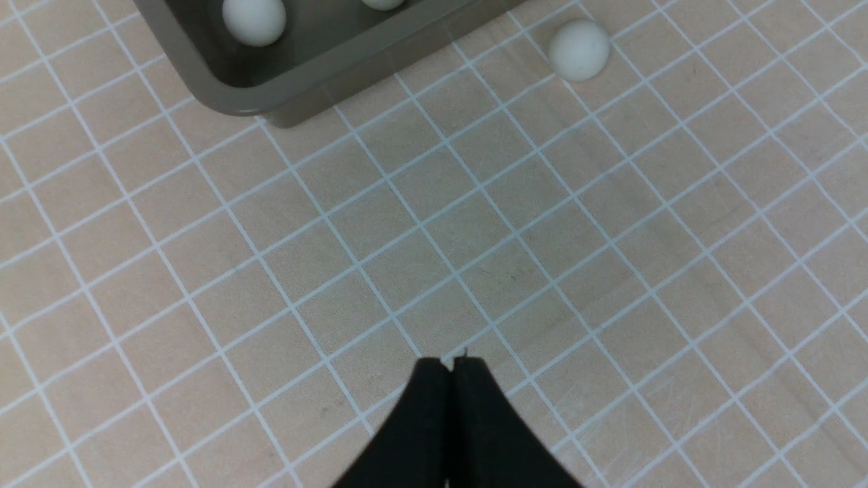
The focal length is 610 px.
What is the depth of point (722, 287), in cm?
39.1
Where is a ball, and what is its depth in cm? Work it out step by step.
Location: (580, 41)
Edge pixels: (558, 30), (599, 71)
Span in the image = √((599 − 558)² + (71 − 30)²) = 58 px
Physical span ≈ 3.8 cm
Depth = focal length × physical span / span in the image = 610 × 3.8 / 58 = 40.0 cm
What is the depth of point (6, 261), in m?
0.37
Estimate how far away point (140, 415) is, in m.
0.35
